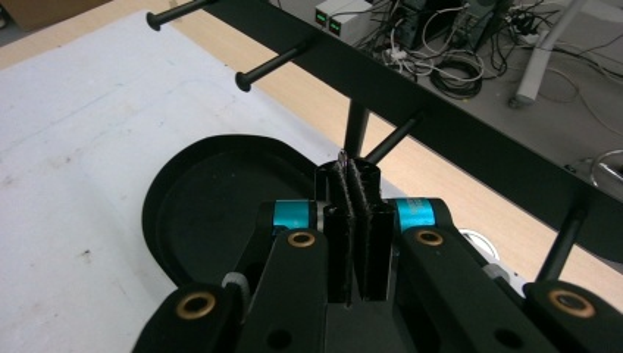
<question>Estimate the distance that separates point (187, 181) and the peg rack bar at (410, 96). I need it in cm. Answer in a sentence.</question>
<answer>The actual distance between point (187, 181) and the peg rack bar at (410, 96) is close to 25.0 cm.</answer>
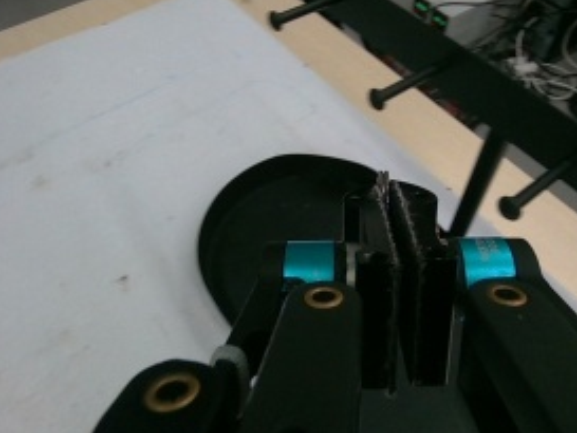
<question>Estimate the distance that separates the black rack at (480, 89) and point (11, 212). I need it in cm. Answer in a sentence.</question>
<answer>The actual distance between the black rack at (480, 89) and point (11, 212) is close to 36.5 cm.</answer>
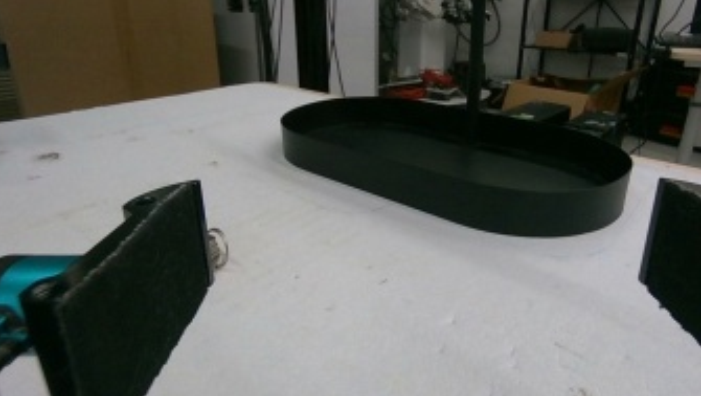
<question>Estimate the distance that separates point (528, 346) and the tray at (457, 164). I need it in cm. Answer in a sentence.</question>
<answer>The actual distance between point (528, 346) and the tray at (457, 164) is close to 21.1 cm.</answer>
